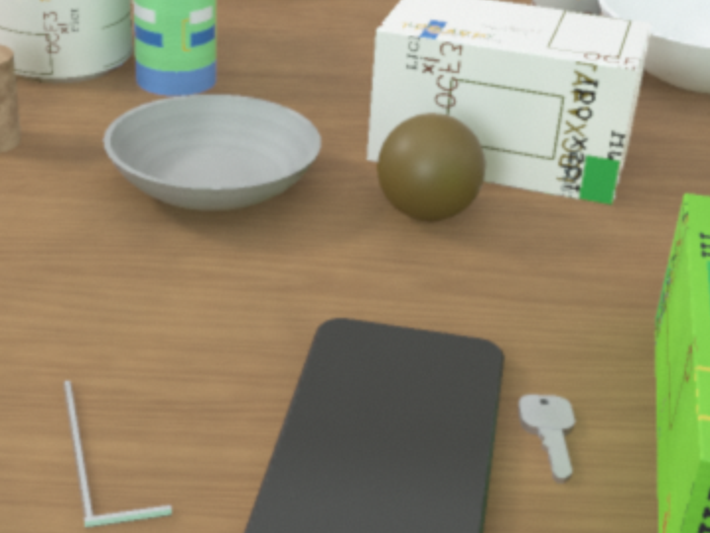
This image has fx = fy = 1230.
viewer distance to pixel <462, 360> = 48.5 centimetres.
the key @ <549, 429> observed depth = 45.9 centimetres.
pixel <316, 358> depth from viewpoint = 47.9 centimetres.
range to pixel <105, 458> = 43.3 centimetres.
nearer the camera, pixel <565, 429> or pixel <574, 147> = Pixel <565, 429>.
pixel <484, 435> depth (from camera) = 44.6 centimetres.
